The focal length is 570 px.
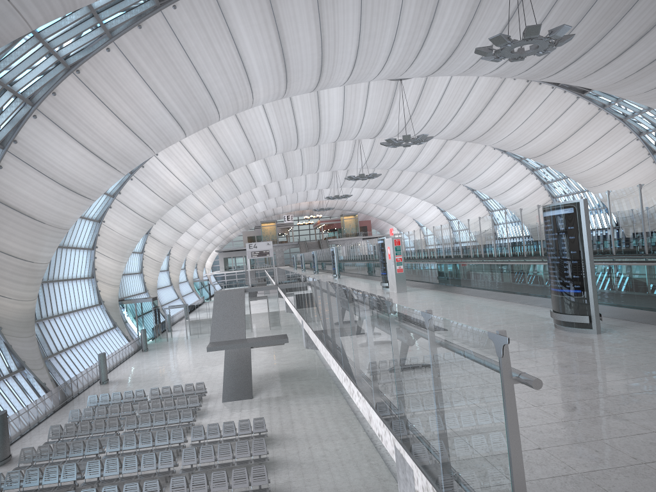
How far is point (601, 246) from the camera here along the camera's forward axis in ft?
39.1

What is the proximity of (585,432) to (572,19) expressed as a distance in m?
30.4

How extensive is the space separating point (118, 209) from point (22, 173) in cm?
1833

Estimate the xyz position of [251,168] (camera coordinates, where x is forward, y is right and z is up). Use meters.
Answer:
(63.03, -8.49, 8.64)

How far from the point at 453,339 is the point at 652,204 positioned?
30.3 feet

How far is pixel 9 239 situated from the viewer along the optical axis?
27.2m

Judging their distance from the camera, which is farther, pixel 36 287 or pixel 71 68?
pixel 36 287

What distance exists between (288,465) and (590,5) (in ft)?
85.5

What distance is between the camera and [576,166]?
52.6 meters

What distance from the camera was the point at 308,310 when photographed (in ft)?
38.3

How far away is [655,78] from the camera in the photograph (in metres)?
33.7

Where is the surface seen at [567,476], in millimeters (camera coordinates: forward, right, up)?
(3360, 1419, -1362)

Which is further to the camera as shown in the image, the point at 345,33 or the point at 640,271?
the point at 345,33

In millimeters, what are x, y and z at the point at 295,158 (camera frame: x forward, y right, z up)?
(63895, -3639, 9835)

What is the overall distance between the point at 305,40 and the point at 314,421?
58.2ft

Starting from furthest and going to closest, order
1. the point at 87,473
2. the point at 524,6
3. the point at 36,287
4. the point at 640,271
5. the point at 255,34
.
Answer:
1. the point at 36,287
2. the point at 524,6
3. the point at 255,34
4. the point at 87,473
5. the point at 640,271

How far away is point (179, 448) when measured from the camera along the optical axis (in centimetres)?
1918

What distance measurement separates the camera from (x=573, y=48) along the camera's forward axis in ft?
104

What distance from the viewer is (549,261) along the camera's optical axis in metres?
8.63

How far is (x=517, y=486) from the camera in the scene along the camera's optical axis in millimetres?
2240

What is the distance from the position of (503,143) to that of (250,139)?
77.7 feet

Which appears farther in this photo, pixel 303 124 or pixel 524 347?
pixel 303 124

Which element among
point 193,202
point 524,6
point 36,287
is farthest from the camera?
point 193,202
